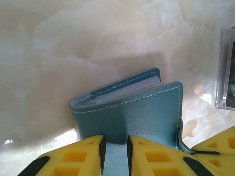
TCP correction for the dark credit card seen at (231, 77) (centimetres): right 13.6, up 1.1
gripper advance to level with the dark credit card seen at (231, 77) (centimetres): 8.9
